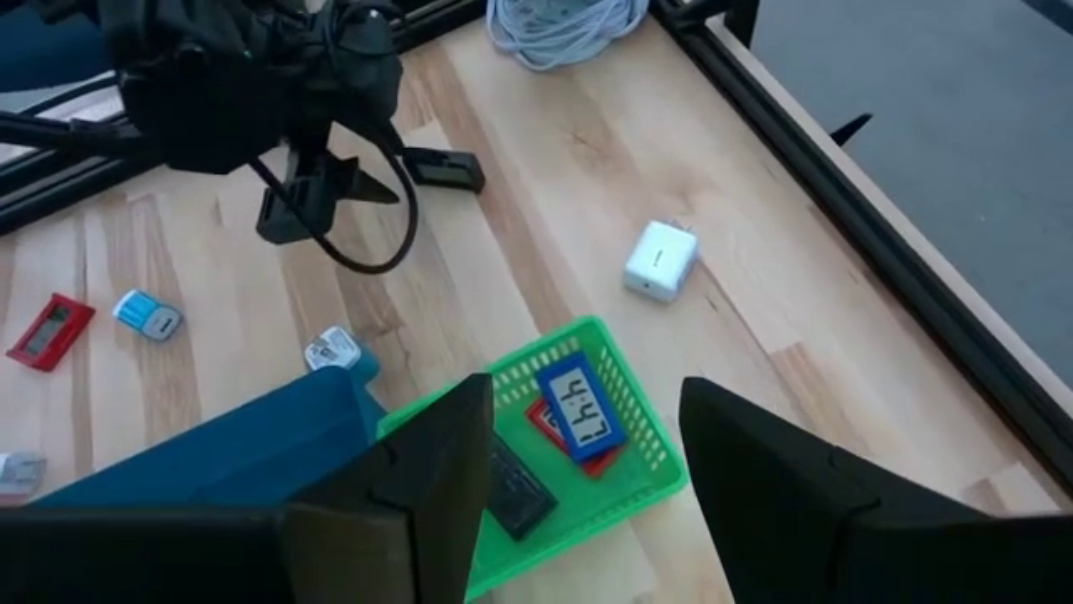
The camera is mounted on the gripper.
Is the white block at 663,259 small enough across to fit a 6 cm opening? Write 1 for yes and 0 for no.
1
How far is the small green tray at 646,440 from me, looking through this camera? Tell me briefly.
Looks like 32.7 cm.
How far is the white block at 663,259 from the small green tray at 646,440? Answer in a sentence.
I'd say 12.5 cm.
